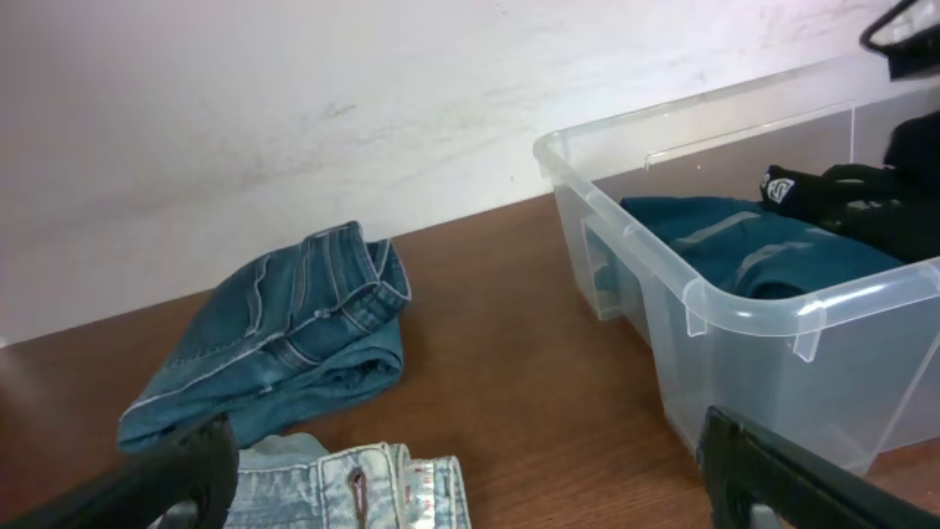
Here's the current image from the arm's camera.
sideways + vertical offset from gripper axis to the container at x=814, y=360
Move the gripper 133 mm to the right and 41 mm down.
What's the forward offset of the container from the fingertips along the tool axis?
Around 76 mm forward.
